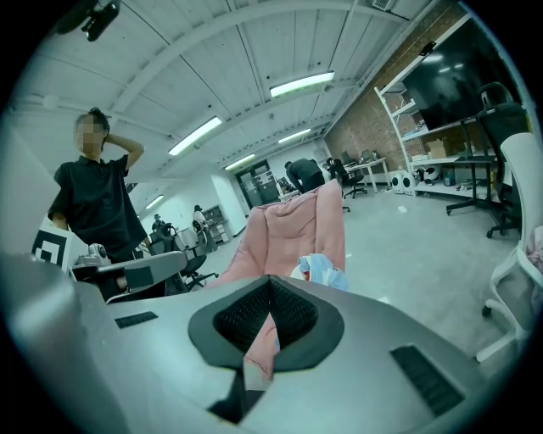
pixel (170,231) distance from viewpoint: 1.1 m
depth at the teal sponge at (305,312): Can't see any teal sponge
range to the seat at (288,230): 0.7 m
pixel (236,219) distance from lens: 4.4 m
